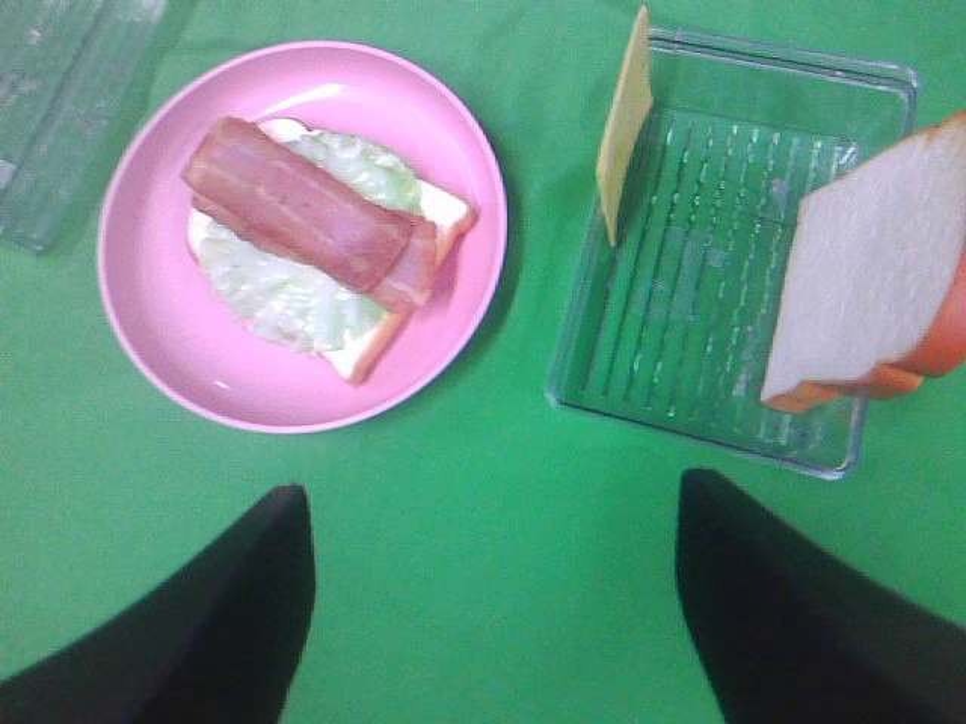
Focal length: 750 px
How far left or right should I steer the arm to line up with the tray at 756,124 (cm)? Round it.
15 cm right, roughly.
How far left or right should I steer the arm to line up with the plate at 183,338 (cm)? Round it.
15 cm left, roughly.
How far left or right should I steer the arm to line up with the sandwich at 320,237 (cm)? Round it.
8 cm left, roughly.
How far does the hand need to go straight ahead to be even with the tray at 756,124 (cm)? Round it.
Something like 31 cm.
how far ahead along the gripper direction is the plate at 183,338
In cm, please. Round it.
Approx. 27 cm.
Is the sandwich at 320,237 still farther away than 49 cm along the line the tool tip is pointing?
no
